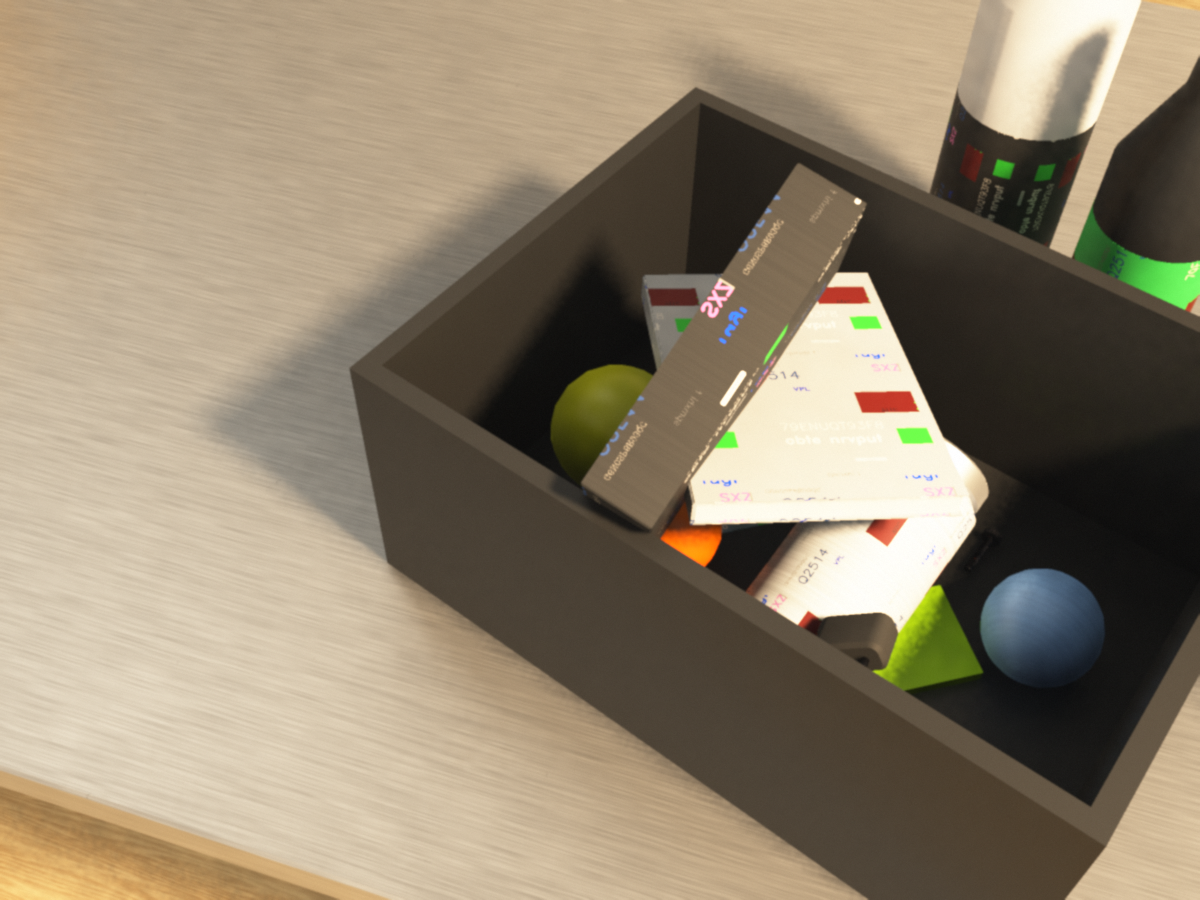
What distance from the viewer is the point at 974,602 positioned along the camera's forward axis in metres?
0.765

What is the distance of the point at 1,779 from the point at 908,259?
0.584m

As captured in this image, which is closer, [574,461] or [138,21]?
[574,461]

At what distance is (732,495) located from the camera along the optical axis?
2.001ft

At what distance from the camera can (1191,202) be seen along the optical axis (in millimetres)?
706

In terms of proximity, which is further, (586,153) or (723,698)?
(586,153)

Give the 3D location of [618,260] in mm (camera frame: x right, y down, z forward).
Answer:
(11, -117, 807)

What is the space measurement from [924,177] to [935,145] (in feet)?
0.141

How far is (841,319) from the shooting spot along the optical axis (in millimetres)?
726

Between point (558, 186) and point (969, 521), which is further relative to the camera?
point (558, 186)

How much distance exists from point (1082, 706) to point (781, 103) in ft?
1.854

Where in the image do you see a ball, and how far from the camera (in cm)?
(1042, 628), 68.6 cm

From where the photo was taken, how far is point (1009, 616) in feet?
2.287

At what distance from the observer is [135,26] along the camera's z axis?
113.2cm

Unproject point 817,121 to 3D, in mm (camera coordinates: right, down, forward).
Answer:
(176, -266, 1060)

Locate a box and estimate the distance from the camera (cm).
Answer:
(725, 351), 59.0 cm

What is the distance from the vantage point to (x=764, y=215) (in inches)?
23.75

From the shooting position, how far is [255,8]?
1.152m

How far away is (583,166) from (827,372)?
40.0 cm
